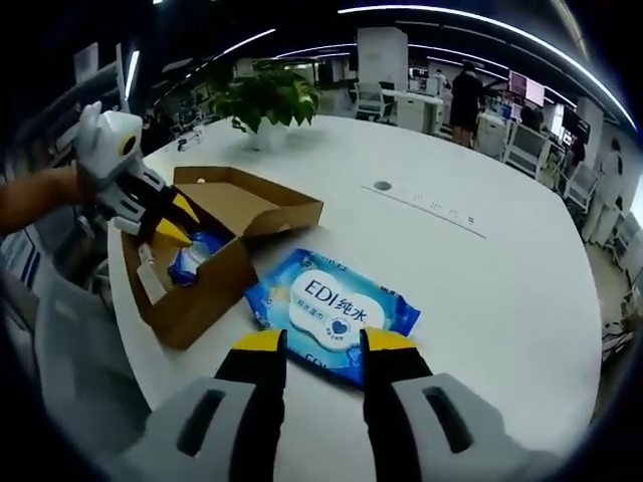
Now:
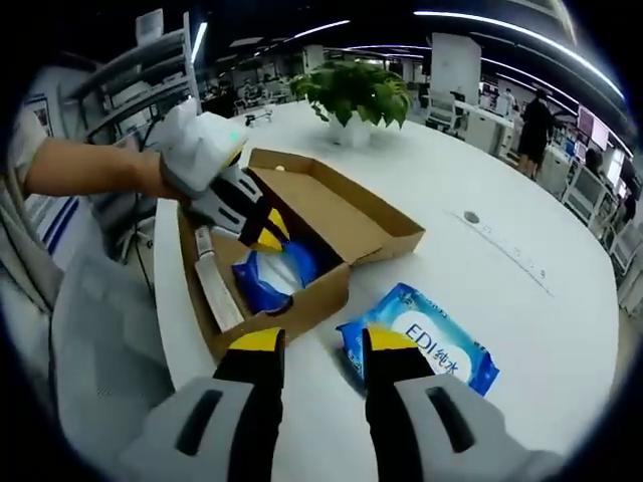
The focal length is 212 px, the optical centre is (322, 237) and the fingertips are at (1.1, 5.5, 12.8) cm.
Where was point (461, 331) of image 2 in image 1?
[364, 280]
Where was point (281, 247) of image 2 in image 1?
[186, 237]
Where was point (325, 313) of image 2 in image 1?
[238, 287]
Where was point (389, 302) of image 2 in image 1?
[288, 267]
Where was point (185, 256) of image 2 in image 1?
[128, 266]
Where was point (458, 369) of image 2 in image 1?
[367, 315]
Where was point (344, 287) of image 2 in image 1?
[245, 261]
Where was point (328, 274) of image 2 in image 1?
[222, 249]
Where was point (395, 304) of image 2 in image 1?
[295, 268]
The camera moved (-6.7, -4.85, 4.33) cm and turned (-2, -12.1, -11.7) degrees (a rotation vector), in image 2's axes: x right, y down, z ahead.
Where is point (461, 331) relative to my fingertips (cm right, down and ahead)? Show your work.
Same point in image 1: (364, 280)
Lens distortion: too large to triangulate
Depth ≈ 17.9 cm
Right of the camera ≈ 15.4 cm
Down from the camera ≈ 10.4 cm
Offset = (right, down, depth) - fingertips = (15.4, 10.4, 17.9) - (1.1, 5.5, 12.8) = (14.3, 4.9, 5.1) cm
Is that point where the fingertips would close? no
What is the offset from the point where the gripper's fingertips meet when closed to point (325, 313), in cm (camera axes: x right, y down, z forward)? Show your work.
Same point in image 1: (238, 287)
Lens distortion: small
Without the rotation = (238, 287) rotated by (2, 12.1, 11.7) degrees = (280, 264)
Parallax in y = 264 - 313 = -49 px
Pixels from centre = 264 - 237 = 27 px
Depth = (focal length × move down - pixels from centre × move ahead) / parallax = (212 × (-4.85) - 27 × 4.33) / (-49) = (-1028.2 - 116.91) / (-49) = -1145.11 / (-49) = 23.4 cm
Right of the camera ≈ 0.3 cm
Down from the camera ≈ 8.9 cm
Offset = (right, down, depth) - fingertips = (0.3, 8.9, 23.4) - (1.1, 5.5, 12.8) = (-0.8, 3.4, 10.6) cm
Is that point where the fingertips would close? no
